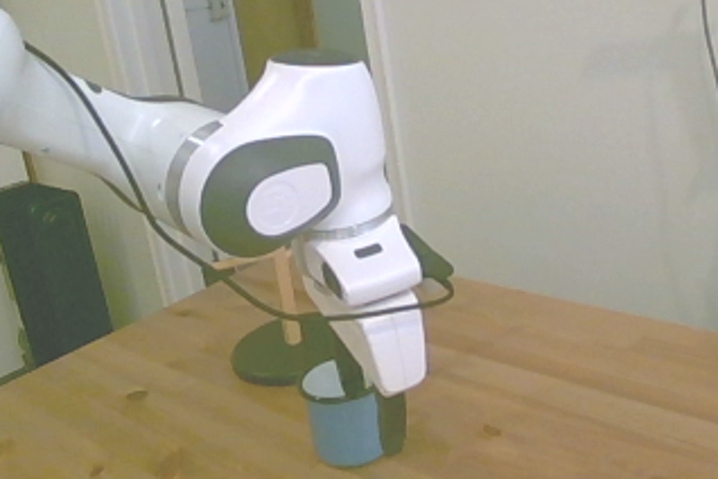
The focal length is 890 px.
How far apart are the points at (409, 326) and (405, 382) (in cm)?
4.5
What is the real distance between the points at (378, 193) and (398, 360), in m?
0.128
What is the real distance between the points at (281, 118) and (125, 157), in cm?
13.0
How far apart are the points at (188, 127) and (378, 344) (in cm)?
21.0
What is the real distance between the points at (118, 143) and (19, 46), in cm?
16.0
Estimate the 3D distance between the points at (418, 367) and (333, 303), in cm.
11.1
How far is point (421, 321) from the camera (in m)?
0.671
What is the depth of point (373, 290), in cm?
65.4
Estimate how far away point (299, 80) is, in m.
0.638
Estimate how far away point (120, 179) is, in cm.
66.6
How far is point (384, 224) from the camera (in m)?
0.700
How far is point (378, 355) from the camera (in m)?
0.660
